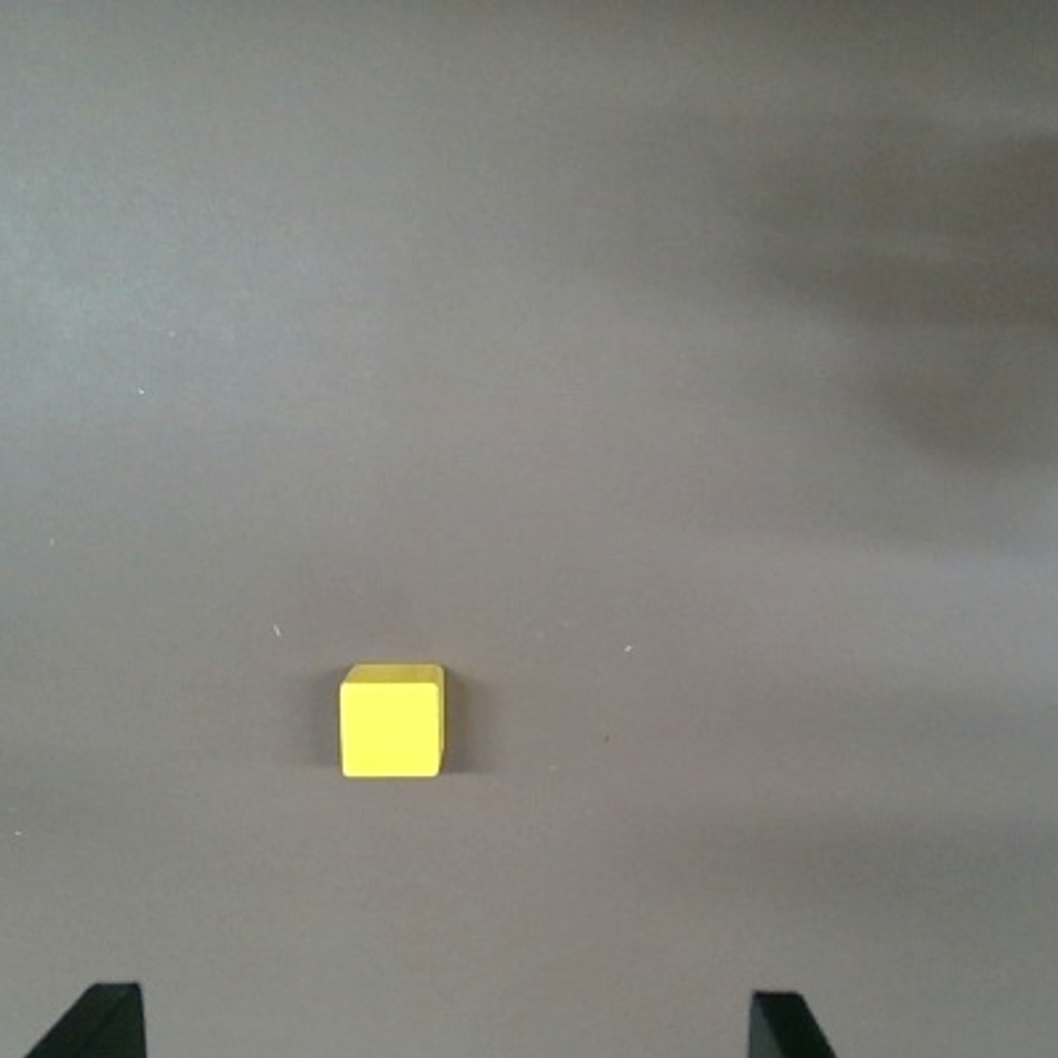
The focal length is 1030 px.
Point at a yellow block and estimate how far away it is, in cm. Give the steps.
Location: (392, 703)
Edge pixels: (392, 665), (392, 777)
Size in the image = 777 - 665 = 112 px
True size ≈ 5.7 cm
Depth = focal length * true size / size in the image = 1030 * 5.7 / 112 = 52.4 cm
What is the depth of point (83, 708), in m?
0.57
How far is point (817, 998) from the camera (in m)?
0.60
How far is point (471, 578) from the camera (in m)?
0.56
